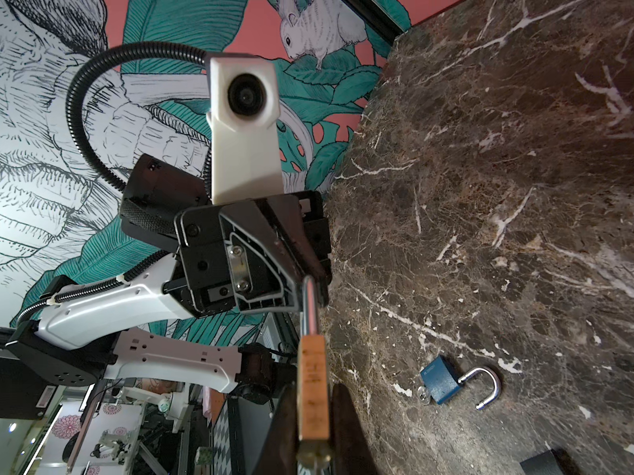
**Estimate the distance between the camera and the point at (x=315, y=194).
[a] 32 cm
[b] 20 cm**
[b] 20 cm

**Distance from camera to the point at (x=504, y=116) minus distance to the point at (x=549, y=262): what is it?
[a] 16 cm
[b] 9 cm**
[b] 9 cm

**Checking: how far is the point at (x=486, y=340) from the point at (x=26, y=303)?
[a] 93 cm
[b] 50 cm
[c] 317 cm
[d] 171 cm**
[a] 93 cm

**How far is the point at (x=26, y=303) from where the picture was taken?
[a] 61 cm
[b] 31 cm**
[a] 61 cm

